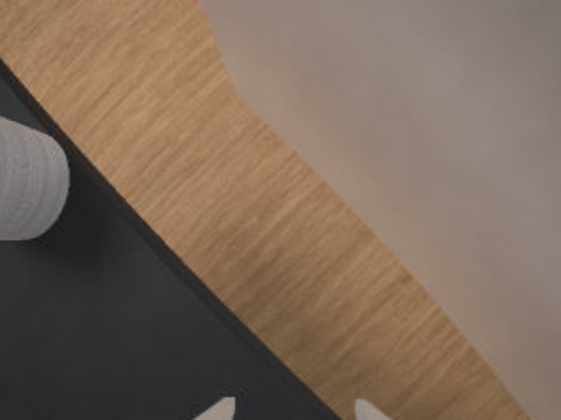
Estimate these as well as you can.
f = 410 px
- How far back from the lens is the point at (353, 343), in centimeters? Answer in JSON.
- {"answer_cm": 83.8}
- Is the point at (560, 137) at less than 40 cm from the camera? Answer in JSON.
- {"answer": true}
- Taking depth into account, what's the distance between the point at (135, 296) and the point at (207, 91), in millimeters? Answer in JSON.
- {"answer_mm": 741}
